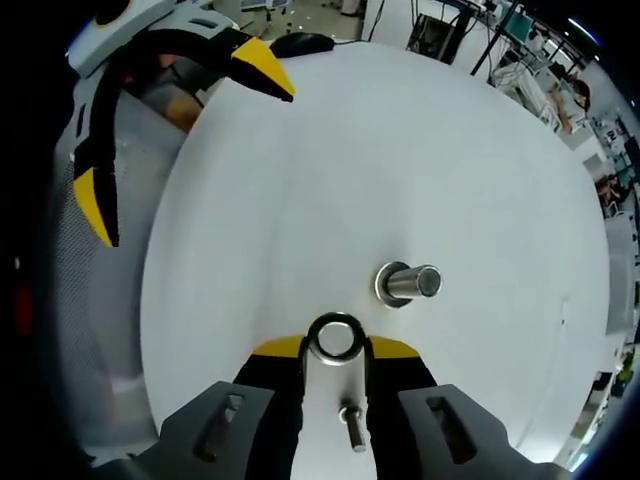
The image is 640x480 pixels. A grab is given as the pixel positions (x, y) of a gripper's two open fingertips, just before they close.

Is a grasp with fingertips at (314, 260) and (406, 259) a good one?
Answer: No

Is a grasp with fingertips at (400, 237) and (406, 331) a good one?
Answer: Yes

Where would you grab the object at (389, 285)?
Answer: [[401, 256], [410, 312]]

